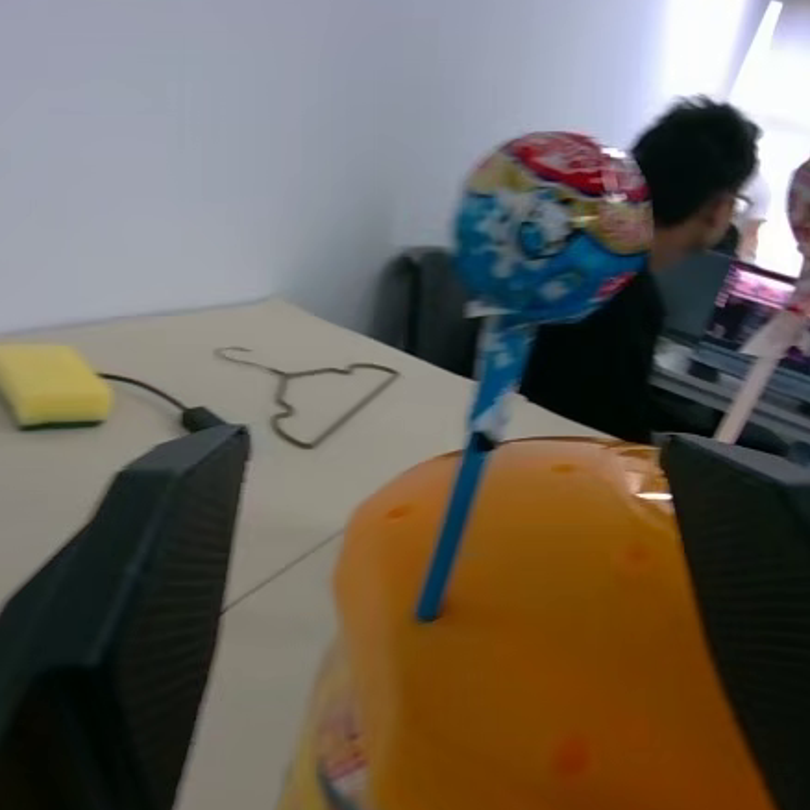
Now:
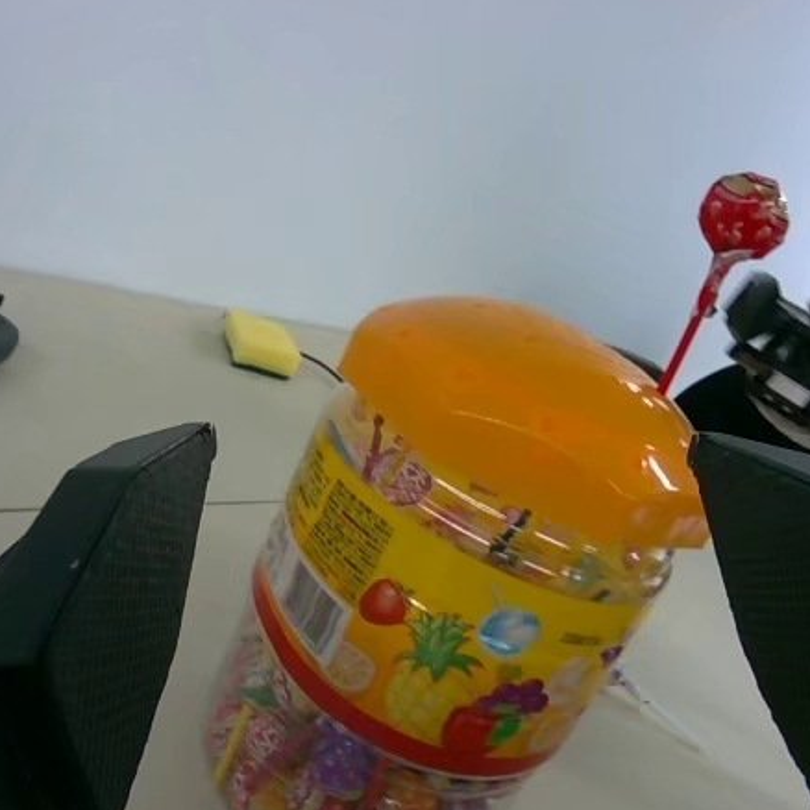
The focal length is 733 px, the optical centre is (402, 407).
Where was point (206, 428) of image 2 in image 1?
on the gripper
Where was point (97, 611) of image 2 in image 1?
on the gripper
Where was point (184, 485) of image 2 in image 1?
on the gripper
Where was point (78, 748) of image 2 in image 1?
on the gripper
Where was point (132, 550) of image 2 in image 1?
on the gripper
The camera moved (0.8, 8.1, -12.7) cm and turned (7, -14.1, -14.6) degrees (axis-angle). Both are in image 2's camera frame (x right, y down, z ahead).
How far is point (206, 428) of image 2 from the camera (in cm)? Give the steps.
In image 1: it moves with the camera, so can't triangulate
Depth by eye ≈ 10.1 cm
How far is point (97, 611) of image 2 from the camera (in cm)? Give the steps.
In image 1: it moves with the camera, so can't triangulate
Depth by eye ≈ 6.4 cm
